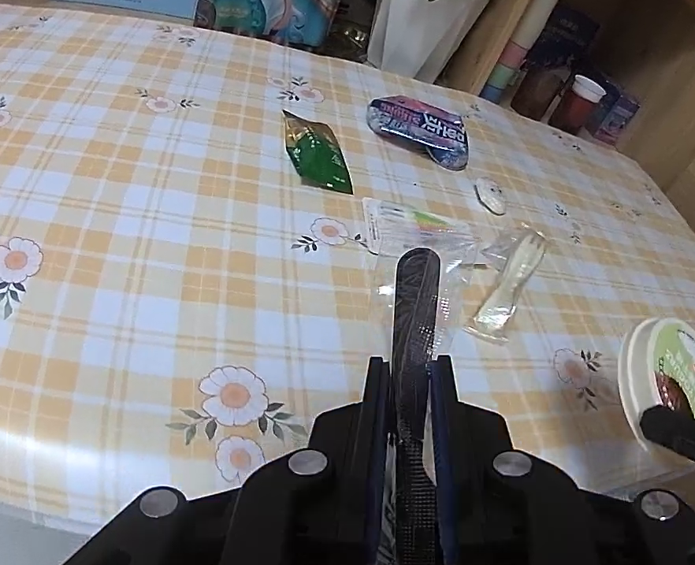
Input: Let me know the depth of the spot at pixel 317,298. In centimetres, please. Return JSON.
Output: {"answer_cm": 33.7}
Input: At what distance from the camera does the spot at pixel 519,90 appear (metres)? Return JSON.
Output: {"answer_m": 0.805}
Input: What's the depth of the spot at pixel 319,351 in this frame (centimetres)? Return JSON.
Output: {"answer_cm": 30.8}
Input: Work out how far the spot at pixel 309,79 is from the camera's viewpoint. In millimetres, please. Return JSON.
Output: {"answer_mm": 559}
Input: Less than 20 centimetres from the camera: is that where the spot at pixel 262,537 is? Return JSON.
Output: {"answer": true}
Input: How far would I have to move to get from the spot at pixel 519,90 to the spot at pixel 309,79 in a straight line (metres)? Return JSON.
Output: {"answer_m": 0.453}
